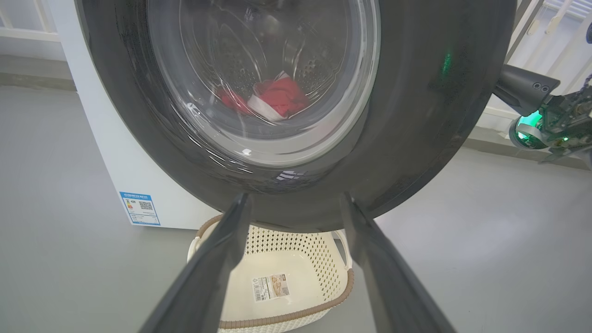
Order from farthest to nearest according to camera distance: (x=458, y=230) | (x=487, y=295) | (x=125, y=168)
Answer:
(x=458, y=230), (x=487, y=295), (x=125, y=168)

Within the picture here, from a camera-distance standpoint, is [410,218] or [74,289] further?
[410,218]

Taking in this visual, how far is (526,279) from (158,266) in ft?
3.53

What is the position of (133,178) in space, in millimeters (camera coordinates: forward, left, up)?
(475, 348, 1)

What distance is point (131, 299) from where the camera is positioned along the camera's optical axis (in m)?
0.47

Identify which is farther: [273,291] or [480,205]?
[480,205]

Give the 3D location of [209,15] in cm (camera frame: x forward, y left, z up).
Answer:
(34.0, 13.4, 25.5)

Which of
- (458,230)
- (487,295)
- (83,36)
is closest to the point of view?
(83,36)

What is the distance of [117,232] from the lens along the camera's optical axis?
58.1 centimetres

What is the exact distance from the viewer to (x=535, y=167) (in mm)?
1377

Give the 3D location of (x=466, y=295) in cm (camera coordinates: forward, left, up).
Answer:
(60.2, -47.2, -32.2)

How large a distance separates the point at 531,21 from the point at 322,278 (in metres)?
1.71

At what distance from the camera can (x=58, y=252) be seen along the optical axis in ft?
1.68

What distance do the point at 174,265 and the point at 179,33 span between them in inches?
19.48

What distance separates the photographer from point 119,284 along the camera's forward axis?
48.6cm

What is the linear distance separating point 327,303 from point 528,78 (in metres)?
0.39

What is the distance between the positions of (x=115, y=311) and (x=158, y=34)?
0.53 m

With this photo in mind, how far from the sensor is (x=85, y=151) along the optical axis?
0.79 meters

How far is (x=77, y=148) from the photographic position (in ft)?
2.58

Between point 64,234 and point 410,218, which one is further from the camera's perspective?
point 410,218

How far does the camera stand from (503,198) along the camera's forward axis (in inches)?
40.26

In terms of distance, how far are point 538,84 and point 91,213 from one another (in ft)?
2.99

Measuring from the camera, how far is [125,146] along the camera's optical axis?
0.43 m
